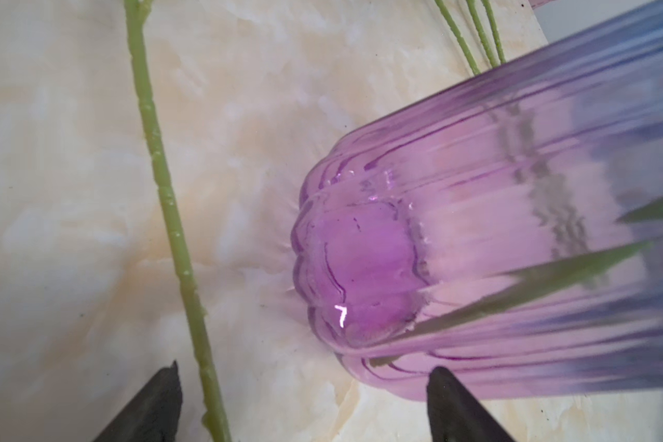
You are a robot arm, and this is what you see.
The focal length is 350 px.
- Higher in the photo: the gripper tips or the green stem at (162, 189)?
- the green stem at (162, 189)
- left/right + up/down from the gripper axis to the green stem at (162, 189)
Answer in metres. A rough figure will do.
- left 0.05 m; up 0.03 m
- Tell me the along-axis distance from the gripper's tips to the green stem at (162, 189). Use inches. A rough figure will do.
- roughly 2 in
